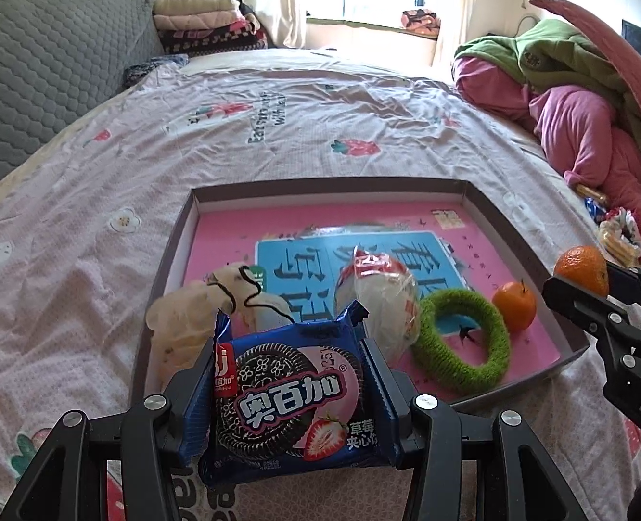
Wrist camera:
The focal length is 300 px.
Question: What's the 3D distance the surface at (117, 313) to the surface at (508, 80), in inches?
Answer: 41.5 in

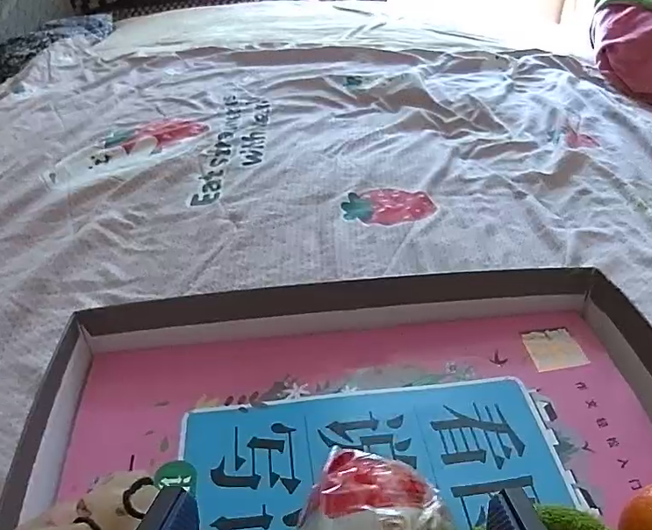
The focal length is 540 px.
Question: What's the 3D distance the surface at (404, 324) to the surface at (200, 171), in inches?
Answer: 10.2 in

